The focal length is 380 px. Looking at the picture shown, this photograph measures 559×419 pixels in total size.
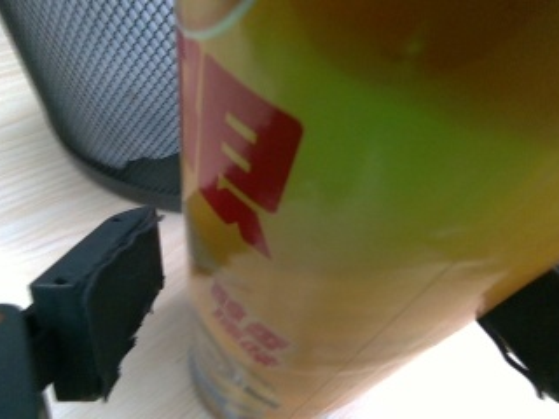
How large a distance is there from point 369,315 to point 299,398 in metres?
0.052

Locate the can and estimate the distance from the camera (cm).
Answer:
(362,210), 5.2 cm

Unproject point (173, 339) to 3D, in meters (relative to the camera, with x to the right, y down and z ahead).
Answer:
(-0.047, 0.058, 0.168)

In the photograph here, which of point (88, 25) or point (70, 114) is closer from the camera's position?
point (88, 25)

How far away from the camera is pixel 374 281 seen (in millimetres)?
63

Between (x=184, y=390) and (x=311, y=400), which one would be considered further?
(x=184, y=390)

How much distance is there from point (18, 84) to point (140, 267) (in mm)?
243

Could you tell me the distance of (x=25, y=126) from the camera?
231 mm

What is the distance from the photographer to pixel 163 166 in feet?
0.630

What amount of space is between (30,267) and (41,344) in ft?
0.450

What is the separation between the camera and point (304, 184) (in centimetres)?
5.3

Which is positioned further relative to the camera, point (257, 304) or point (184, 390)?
point (184, 390)

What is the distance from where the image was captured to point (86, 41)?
14.4 centimetres

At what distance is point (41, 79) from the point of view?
16.7 centimetres

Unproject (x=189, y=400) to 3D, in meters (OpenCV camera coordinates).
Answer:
(-0.037, 0.078, 0.154)

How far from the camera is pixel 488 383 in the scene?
0.174 meters

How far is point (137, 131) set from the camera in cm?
17.7

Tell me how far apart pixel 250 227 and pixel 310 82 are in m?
0.029
